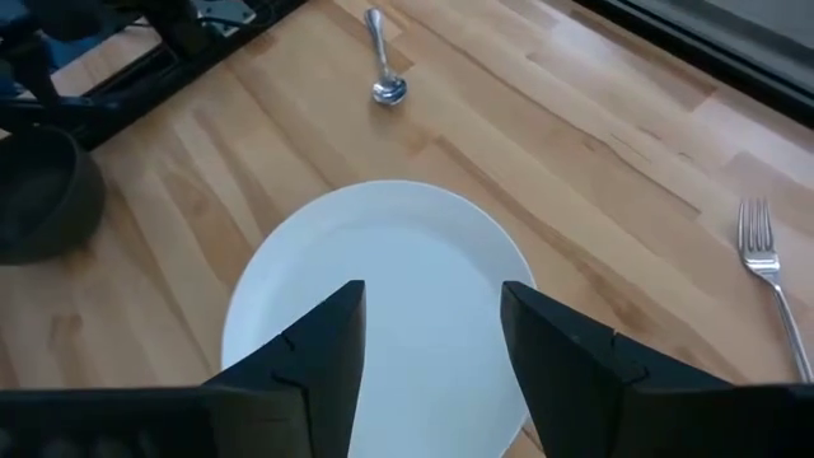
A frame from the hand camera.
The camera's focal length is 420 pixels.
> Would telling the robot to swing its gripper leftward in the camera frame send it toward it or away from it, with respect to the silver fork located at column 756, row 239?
away from it
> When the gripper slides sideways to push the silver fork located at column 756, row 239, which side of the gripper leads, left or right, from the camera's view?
right
